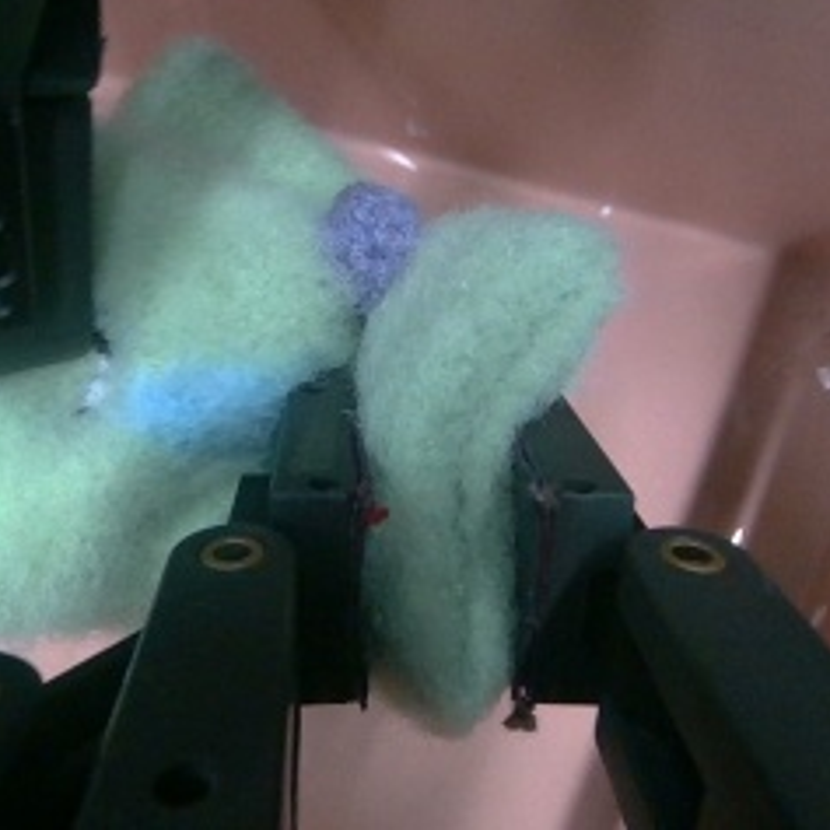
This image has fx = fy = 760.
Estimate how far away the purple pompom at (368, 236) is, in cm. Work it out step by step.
Actual size ≈ 1.3 cm
Endpoints: (348, 277), (392, 189)
Size in pixels = sqrt((392 - 348)^2 + (277 - 189)^2) = 98 px
Distance = focal length * actual size / size in pixels = 760 * 1.3 / 98 = 10.1 cm
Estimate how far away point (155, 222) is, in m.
0.090
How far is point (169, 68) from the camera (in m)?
0.095
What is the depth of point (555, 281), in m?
0.085
